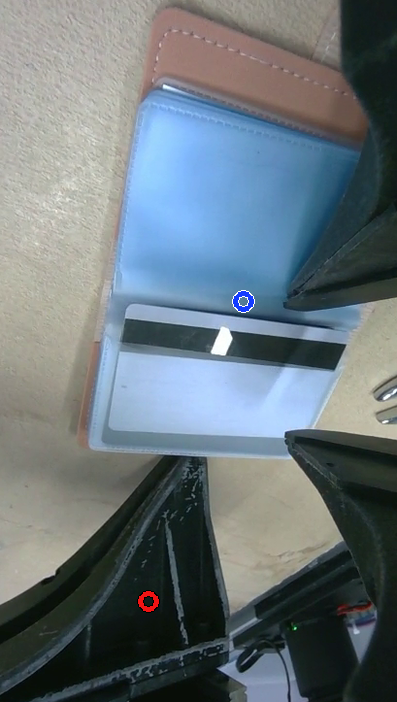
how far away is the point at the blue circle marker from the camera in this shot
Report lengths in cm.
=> The point at the blue circle marker sits 14.3 cm from the camera.
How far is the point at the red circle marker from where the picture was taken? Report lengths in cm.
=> Relative to the camera, the point at the red circle marker sits at a depth of 16.8 cm.
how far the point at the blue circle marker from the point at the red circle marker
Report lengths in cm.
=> Measured point to point, the point at the blue circle marker and the point at the red circle marker are 12.7 cm apart.
